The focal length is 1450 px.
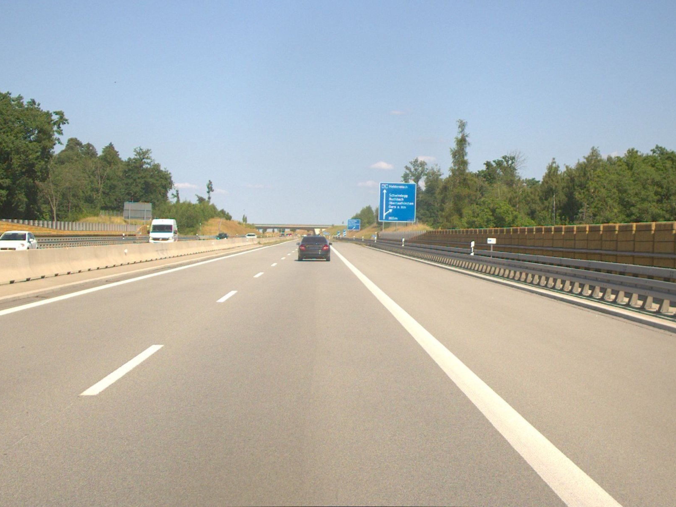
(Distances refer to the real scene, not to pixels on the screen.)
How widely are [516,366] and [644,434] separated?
532 cm

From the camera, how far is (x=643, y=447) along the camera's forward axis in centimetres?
1044

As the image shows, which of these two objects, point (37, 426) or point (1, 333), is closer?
point (37, 426)

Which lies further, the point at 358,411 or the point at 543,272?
the point at 543,272

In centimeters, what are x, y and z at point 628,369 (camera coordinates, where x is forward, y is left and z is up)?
(1638, -328, -130)

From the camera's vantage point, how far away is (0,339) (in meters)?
19.8

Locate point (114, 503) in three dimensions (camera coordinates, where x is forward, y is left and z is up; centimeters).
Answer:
(814, 126, -140)

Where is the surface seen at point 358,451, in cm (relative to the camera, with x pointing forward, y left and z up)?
(1008, -15, -137)

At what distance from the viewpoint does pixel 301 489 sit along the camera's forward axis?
8659 mm

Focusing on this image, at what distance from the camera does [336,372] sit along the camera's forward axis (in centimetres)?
1568

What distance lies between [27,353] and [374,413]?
678 cm

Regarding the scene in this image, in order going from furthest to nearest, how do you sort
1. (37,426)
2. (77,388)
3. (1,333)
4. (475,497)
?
(1,333) > (77,388) > (37,426) > (475,497)

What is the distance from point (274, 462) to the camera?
961 cm

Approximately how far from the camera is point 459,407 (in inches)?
500

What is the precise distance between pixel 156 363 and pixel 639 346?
22.3 ft

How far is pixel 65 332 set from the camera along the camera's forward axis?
2107 cm

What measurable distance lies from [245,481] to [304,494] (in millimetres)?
513

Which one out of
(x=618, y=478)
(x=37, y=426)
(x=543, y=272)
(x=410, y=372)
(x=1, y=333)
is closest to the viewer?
(x=618, y=478)

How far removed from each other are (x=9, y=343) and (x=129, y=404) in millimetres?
6725

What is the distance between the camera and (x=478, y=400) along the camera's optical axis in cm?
1319

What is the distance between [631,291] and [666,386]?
16.5m

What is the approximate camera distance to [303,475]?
910cm

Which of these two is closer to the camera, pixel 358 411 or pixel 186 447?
pixel 186 447
